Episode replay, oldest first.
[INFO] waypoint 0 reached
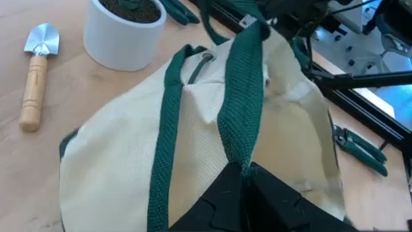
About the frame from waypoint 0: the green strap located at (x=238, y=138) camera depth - 4.3 in
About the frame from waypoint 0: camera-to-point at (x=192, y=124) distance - 5.1 in
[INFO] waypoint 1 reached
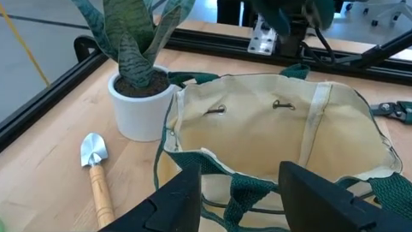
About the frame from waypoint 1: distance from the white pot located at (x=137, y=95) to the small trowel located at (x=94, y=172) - 4.3 in
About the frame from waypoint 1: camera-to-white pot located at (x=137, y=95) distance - 14.4 in
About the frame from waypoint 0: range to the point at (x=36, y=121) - 10.5 in
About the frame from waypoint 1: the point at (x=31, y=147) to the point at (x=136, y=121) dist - 6.2 in
